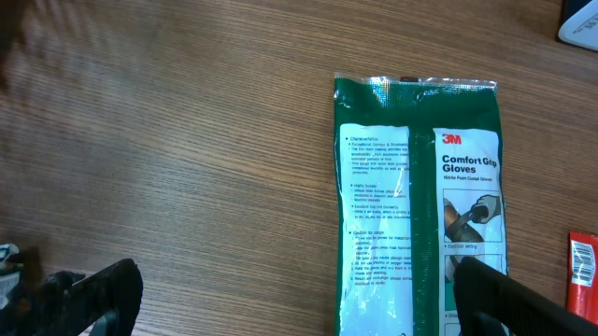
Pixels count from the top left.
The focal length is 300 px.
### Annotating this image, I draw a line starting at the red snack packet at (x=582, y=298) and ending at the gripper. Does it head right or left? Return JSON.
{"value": "left"}

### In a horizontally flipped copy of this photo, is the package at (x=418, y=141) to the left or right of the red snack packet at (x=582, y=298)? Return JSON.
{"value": "right"}

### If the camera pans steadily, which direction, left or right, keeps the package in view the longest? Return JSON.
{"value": "right"}

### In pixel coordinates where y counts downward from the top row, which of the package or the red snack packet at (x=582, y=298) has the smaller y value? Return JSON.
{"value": "the package"}

